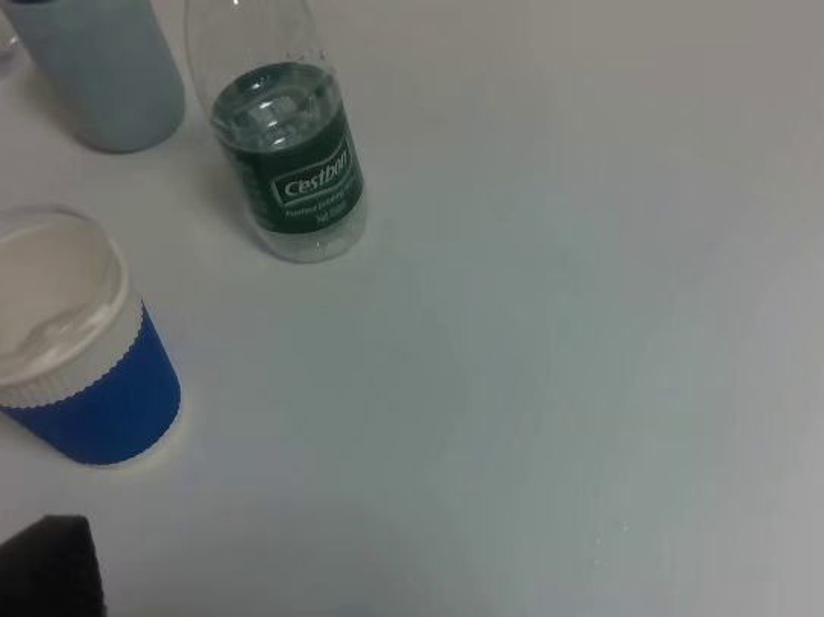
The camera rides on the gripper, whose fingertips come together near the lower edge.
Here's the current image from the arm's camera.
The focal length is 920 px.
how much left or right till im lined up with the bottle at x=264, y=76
7 centimeters left.
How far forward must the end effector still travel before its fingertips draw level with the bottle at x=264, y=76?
28 centimeters.
